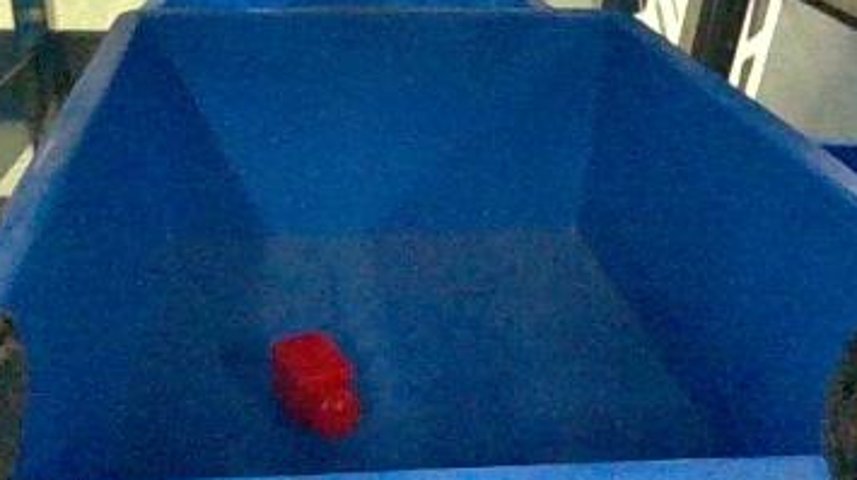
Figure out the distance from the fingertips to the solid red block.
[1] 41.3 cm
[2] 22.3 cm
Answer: [1] 41.3 cm
